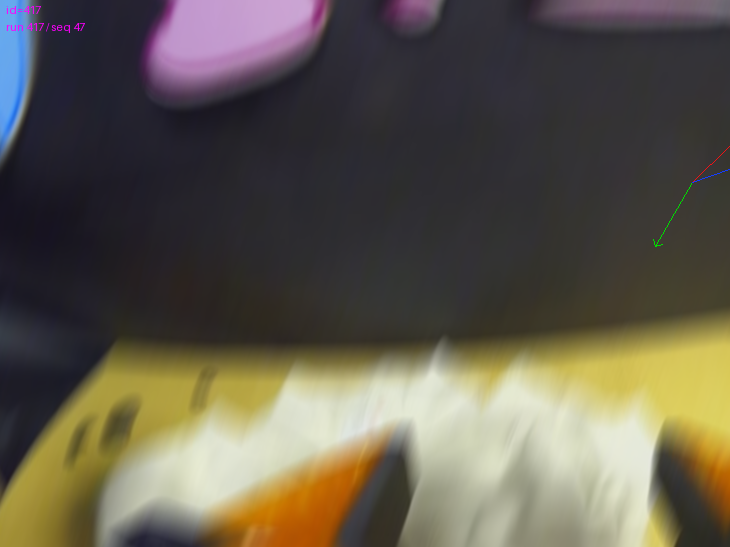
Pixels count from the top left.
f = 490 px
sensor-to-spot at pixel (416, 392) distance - 0.414 m
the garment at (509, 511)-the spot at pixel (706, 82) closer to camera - The spot at pixel (706, 82)
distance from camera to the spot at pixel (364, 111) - 0.272 m
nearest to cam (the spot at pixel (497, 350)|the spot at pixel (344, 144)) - The spot at pixel (344, 144)
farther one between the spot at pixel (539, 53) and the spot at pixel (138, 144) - The spot at pixel (138, 144)
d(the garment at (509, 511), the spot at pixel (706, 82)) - 0.340 m
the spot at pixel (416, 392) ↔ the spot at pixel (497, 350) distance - 0.088 m
